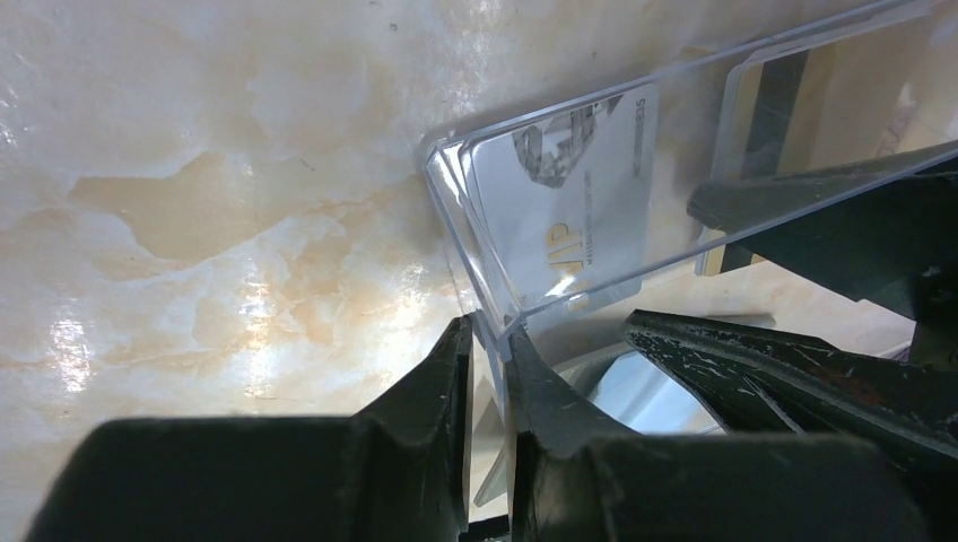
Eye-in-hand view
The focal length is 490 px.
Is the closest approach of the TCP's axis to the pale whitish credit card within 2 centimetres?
Nope
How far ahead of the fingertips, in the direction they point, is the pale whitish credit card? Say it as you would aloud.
Three centimetres
